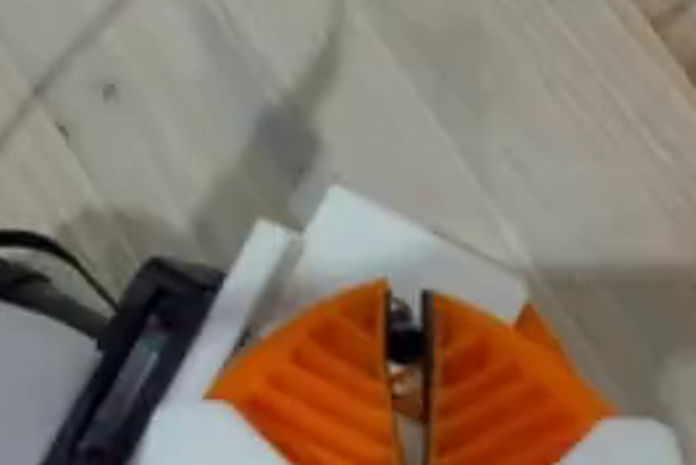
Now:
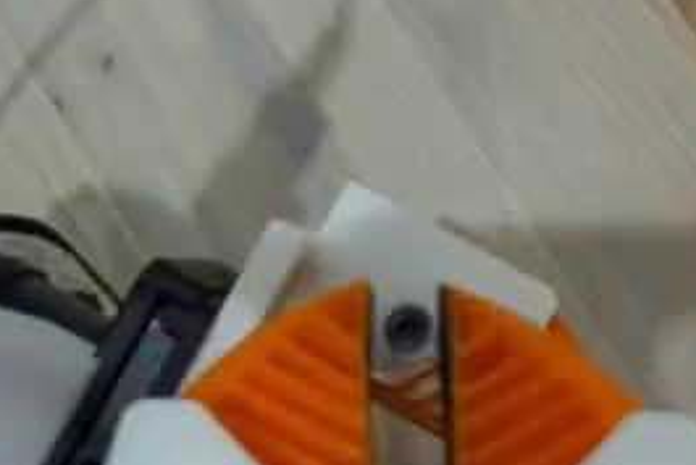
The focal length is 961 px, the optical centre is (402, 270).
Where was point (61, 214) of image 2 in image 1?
[65, 233]
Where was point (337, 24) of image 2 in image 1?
[329, 50]
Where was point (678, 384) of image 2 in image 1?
[663, 390]
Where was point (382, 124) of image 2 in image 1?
[373, 144]
